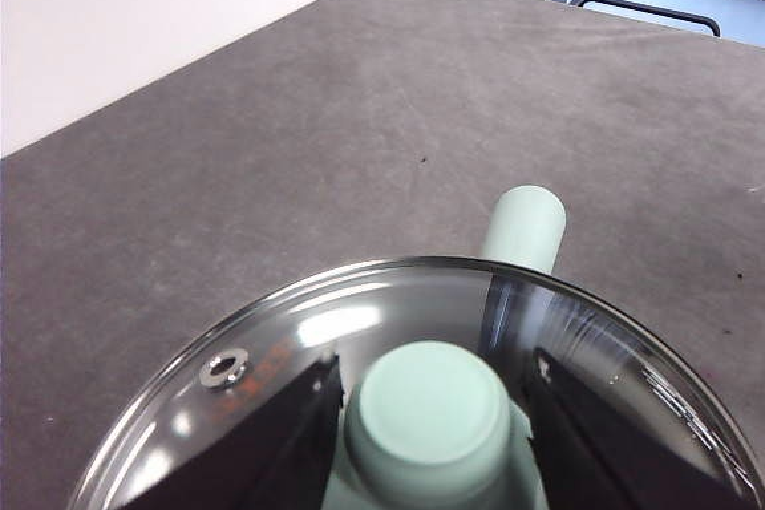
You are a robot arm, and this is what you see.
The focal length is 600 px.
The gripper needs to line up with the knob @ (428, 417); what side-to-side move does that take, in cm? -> Left by 0.2 centimetres
